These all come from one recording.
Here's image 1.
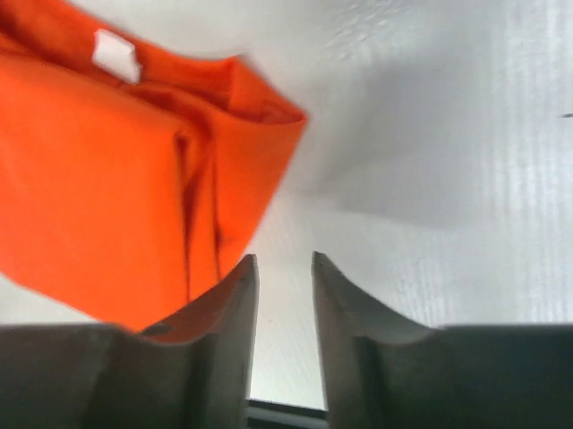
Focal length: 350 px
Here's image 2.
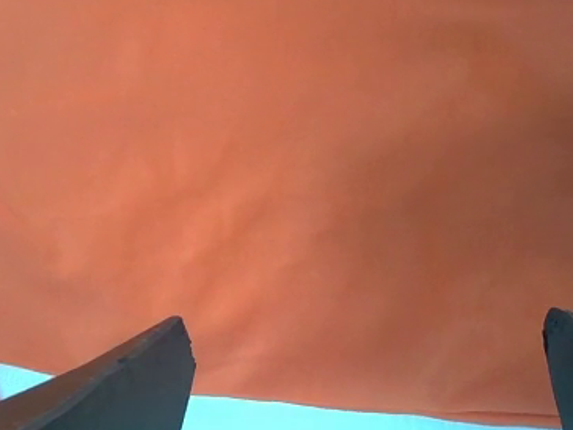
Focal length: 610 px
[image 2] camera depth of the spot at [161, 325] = 13.9 centimetres.
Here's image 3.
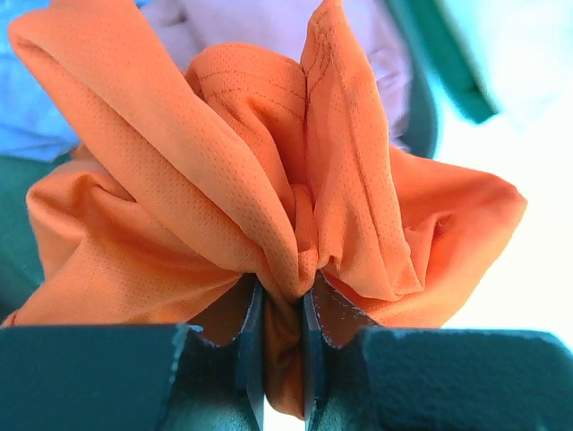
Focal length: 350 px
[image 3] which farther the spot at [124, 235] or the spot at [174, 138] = The spot at [124, 235].
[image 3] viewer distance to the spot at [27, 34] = 10.2 centimetres.
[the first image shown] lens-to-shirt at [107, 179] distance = 16.6 centimetres.
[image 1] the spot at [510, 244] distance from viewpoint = 14.9 centimetres.
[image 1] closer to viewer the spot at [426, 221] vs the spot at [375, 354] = The spot at [375, 354].
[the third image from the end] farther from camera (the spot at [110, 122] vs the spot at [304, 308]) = The spot at [304, 308].
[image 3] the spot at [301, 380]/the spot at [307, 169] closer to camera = The spot at [301, 380].
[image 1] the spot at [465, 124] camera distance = 13.5 centimetres.
